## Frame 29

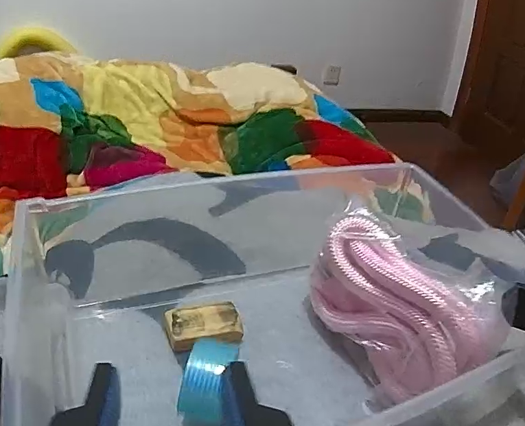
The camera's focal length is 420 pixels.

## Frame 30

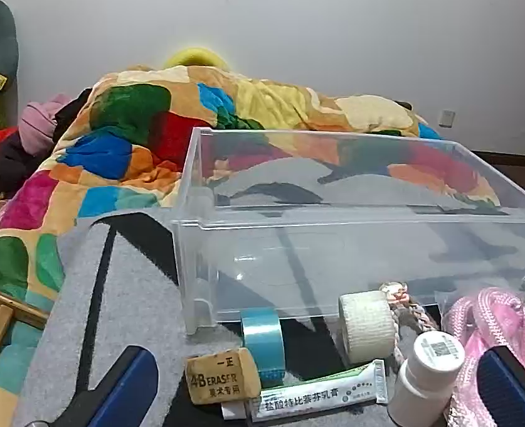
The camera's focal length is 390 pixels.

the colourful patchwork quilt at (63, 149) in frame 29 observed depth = 593mm
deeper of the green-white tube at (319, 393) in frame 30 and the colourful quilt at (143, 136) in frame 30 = the colourful quilt
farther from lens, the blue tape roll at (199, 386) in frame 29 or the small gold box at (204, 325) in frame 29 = the small gold box
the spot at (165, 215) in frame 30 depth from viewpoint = 343mm
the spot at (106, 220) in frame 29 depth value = 209mm
